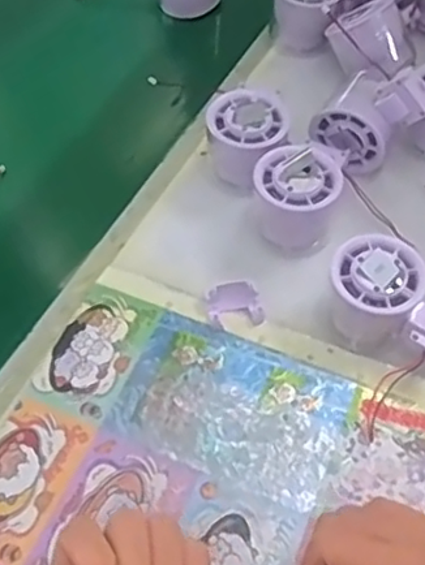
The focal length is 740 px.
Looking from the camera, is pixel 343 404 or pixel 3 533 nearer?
pixel 3 533

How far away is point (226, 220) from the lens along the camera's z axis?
1.744 feet

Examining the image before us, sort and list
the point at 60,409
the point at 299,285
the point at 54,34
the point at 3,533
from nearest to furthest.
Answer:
the point at 3,533, the point at 60,409, the point at 299,285, the point at 54,34

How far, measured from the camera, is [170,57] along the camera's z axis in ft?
2.37

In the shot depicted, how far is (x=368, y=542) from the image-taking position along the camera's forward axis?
352 millimetres

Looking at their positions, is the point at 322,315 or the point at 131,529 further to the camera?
the point at 322,315

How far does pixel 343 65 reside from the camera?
61.3 cm

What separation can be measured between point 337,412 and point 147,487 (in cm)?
12.2

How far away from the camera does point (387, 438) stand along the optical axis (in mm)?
443

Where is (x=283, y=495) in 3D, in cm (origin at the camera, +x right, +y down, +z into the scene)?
(4.0, 12.1, 42.3)

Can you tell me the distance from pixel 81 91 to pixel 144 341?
31.9cm

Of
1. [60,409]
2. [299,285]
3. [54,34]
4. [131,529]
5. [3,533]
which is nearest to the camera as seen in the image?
[131,529]

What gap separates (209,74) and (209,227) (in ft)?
0.84

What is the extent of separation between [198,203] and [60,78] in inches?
9.54

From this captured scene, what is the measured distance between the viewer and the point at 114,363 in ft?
1.54

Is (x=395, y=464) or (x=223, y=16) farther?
(x=223, y=16)

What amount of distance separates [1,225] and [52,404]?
0.736 feet

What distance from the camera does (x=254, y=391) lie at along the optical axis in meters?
0.46

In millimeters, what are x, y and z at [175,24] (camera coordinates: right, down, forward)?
(-36, -253, 727)

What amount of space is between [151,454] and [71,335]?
97mm

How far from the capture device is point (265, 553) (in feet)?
1.33

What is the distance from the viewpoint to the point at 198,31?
728mm

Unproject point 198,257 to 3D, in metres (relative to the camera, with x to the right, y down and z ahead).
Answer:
(-0.009, -0.018, 0.517)
